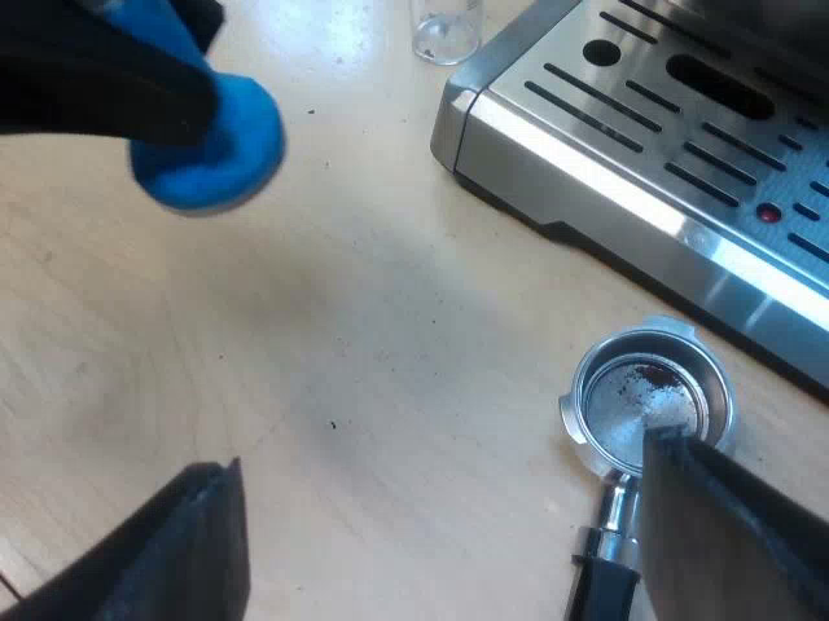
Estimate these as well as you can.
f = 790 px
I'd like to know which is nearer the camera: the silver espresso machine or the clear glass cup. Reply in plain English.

Looks like the silver espresso machine.

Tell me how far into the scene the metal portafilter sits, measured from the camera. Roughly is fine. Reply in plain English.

Maybe 32 cm.

